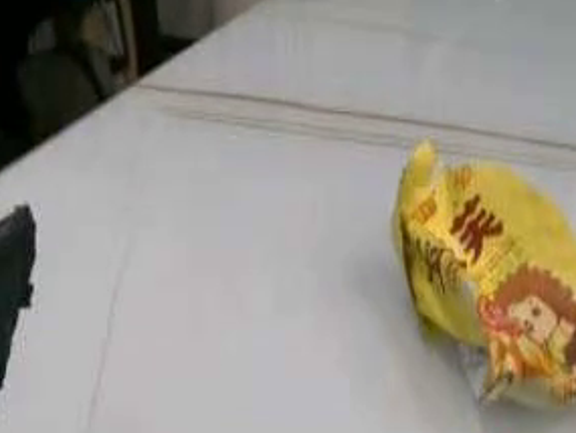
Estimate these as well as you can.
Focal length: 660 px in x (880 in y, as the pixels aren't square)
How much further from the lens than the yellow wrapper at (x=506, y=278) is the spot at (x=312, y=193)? The depth gap between the yellow wrapper at (x=506, y=278) and the farther spot at (x=312, y=193) is 4.8 inches.
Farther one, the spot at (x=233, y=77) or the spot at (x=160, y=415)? Between the spot at (x=233, y=77) and the spot at (x=160, y=415), the more distant from the lens is the spot at (x=233, y=77).
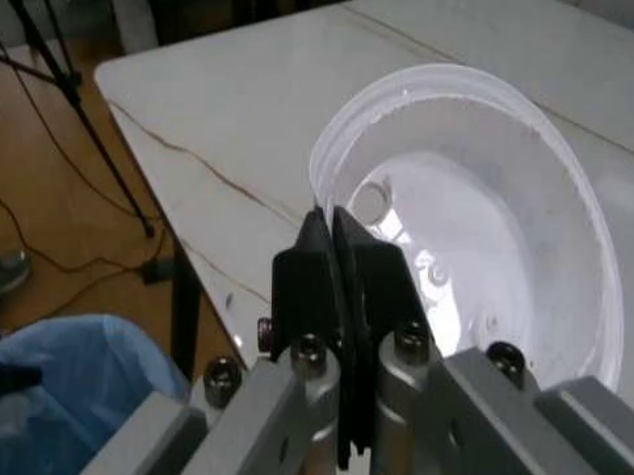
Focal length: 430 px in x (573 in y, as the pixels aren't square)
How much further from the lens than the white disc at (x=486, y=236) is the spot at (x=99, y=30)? The depth gap between the white disc at (x=486, y=236) and the farther spot at (x=99, y=30) is 90.6 inches.
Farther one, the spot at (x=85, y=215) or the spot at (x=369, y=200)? Between the spot at (x=85, y=215) and the spot at (x=369, y=200), the more distant from the lens is the spot at (x=85, y=215).
